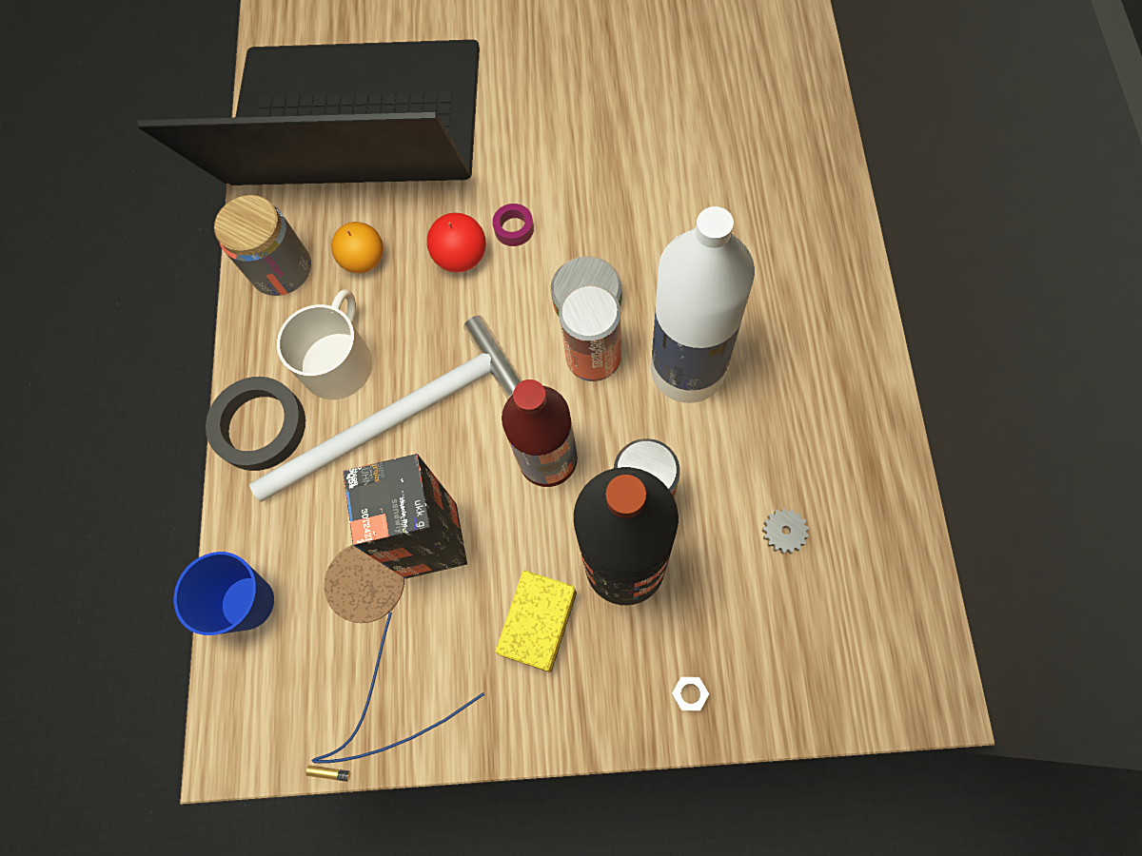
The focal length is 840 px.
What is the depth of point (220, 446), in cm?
97.3
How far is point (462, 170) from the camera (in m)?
1.06
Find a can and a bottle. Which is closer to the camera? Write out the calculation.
Can: at (591, 332), depth ≈ 88.4 cm
Bottle: at (699, 307), depth ≈ 76.0 cm
Compare the depths: 76.0 < 88.4
Answer: bottle
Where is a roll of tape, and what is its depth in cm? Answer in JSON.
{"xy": [507, 215], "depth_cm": 106.8}
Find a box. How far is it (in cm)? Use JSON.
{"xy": [403, 516], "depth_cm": 75.7}
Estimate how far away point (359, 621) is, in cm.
91.8
